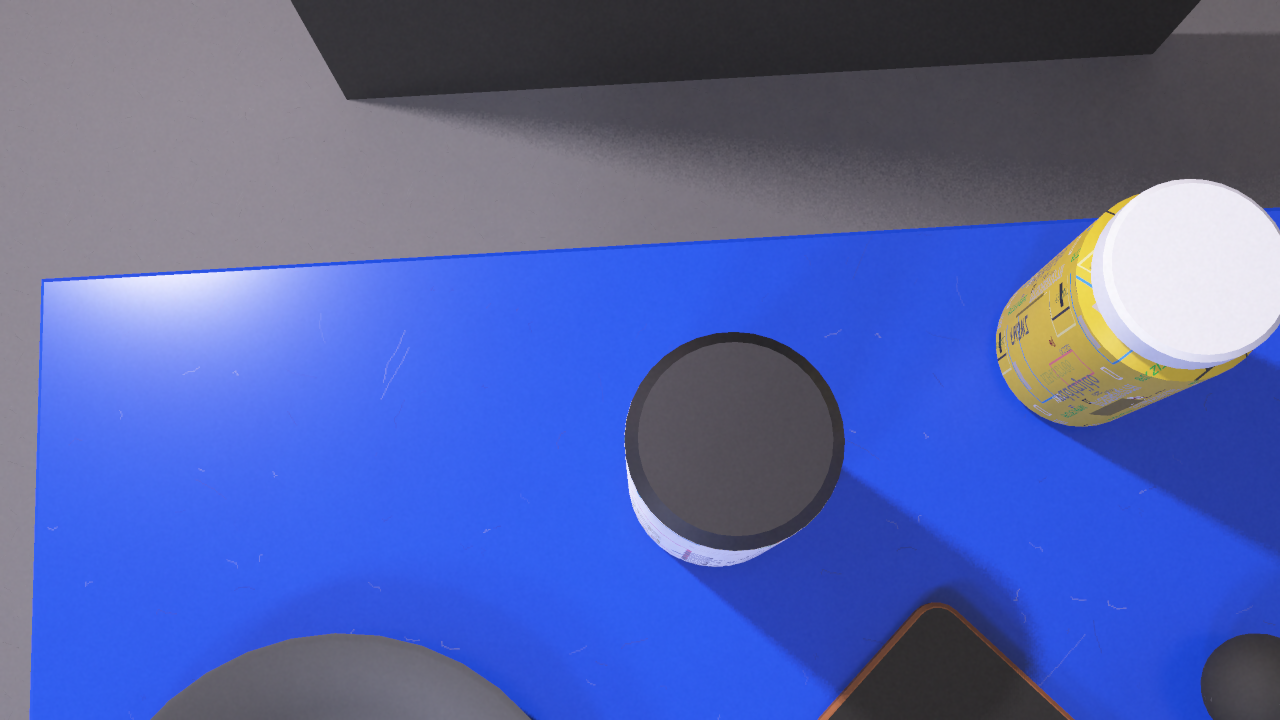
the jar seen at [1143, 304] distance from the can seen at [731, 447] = 131 mm
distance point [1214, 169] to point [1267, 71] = 109 mm
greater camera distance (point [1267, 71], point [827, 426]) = Point [1267, 71]
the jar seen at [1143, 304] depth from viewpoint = 403 mm
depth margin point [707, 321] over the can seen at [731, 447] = 132 mm
